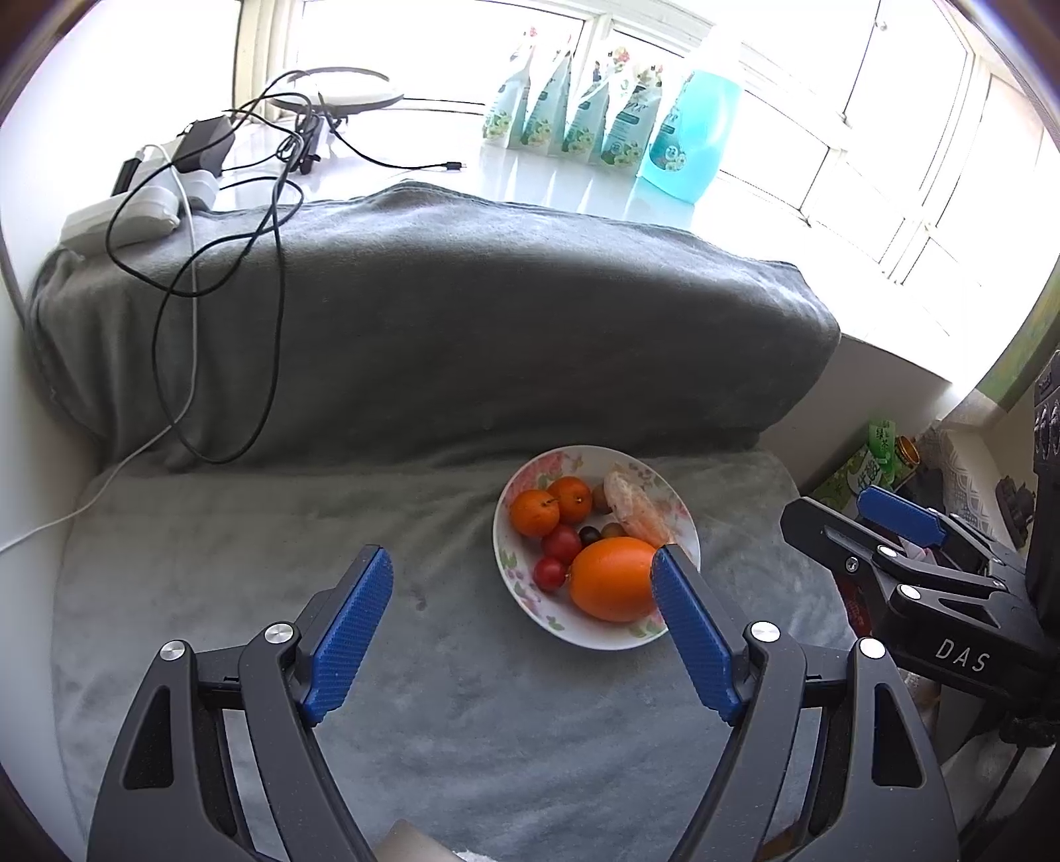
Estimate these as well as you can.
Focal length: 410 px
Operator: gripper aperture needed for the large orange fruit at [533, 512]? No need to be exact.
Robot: 4 cm
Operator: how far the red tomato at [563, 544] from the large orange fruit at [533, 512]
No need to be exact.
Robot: 4 cm
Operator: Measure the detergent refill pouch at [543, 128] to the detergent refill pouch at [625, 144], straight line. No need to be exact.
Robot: 13 cm
